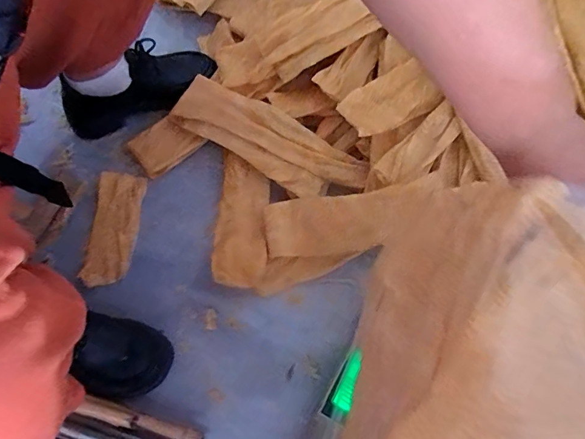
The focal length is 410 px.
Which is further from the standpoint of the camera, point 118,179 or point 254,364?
point 118,179

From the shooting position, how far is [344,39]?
1.958 ft

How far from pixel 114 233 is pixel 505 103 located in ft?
1.744

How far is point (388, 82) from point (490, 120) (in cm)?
33.1

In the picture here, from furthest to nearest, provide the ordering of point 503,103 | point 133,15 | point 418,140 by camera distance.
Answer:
1. point 418,140
2. point 133,15
3. point 503,103

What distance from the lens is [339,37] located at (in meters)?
0.597

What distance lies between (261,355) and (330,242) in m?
0.180

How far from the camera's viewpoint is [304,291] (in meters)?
0.580

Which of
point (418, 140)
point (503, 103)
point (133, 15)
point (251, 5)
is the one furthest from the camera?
point (251, 5)

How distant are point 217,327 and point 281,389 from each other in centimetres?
11.8

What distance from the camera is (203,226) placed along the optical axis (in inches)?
24.46

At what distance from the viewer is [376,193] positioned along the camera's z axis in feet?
1.767

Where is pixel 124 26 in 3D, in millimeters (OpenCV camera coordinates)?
(-206, -236, 498)

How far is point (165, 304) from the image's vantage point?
22.52 inches

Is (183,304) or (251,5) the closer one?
(183,304)

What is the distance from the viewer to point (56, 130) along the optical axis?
26.76 inches

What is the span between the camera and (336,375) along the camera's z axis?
1.758ft

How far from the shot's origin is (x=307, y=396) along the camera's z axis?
1.780ft

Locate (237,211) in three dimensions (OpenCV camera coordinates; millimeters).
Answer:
(-81, -12, 594)

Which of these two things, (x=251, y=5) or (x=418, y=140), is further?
(x=251, y=5)

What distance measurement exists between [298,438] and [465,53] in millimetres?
484

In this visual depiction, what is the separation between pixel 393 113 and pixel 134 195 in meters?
0.395

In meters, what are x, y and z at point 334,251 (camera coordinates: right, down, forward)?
(0.057, 0.044, 0.556)
